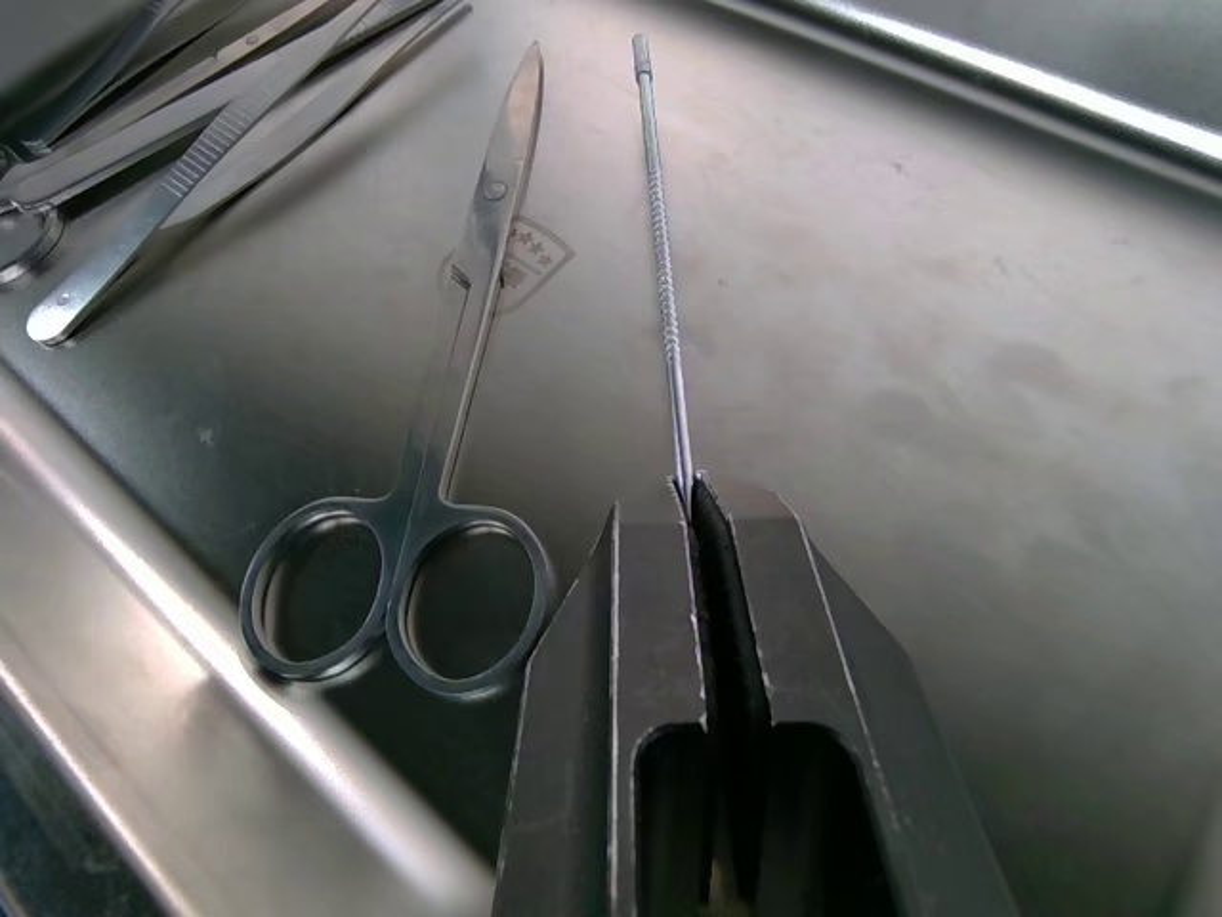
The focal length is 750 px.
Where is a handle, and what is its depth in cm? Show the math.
Pixel: (316, 516)
Opposite edges: (313, 678), (321, 498)
Size in the image = √((321 − 313)² + (678 − 498)²) = 180 px
Real size ≈ 2.8 cm
Distance = focal length × real size / size in the image = 750 × 2.8 / 180 = 11.7 cm
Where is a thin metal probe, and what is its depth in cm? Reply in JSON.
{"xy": [676, 390], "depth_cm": 12.9}
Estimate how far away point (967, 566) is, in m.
0.111
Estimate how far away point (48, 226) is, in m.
0.165
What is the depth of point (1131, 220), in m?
0.145
